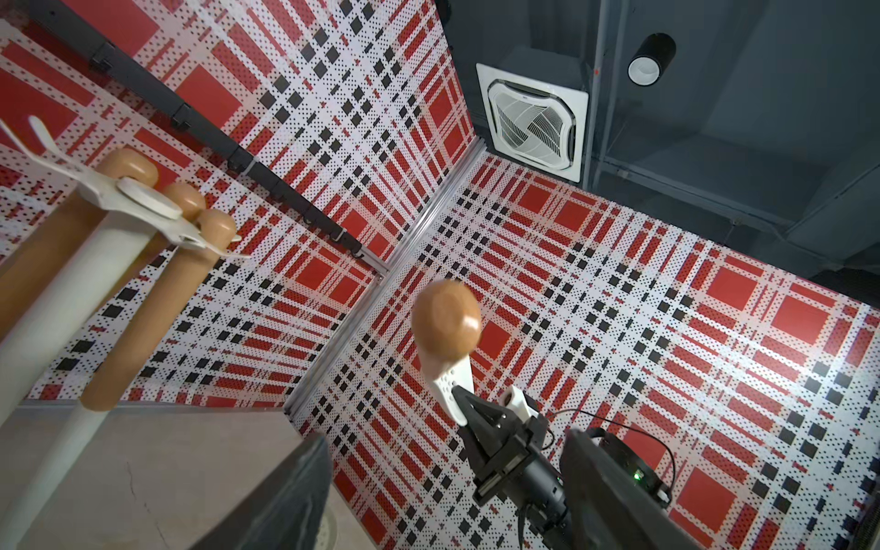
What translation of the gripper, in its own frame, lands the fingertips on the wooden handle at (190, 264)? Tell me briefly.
14.9 centimetres left, 1.0 centimetres up and 10.1 centimetres forward in the gripper frame.

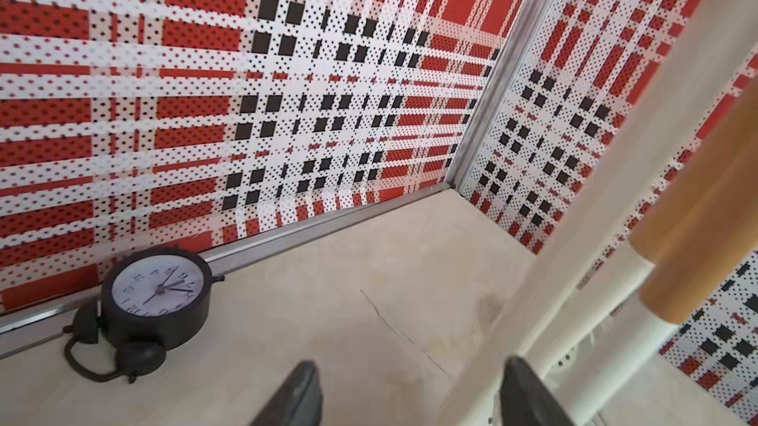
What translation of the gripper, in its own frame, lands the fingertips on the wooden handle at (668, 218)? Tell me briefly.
10.2 centimetres right, 0.8 centimetres up and 5.7 centimetres forward in the gripper frame.

